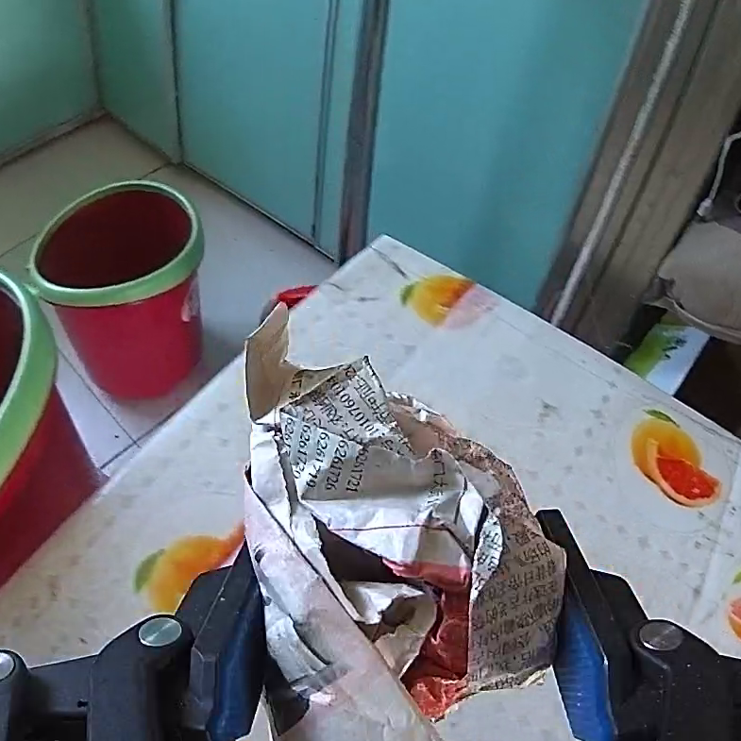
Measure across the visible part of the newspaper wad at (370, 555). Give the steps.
Actual span ≈ 4.6 cm
Edge pixels: (256, 570), (542, 534)
Span in the image = √((542 - 256)² + (570 - 534)²) = 288 px
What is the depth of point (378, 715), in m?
0.07
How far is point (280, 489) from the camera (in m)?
0.09
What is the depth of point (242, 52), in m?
0.85
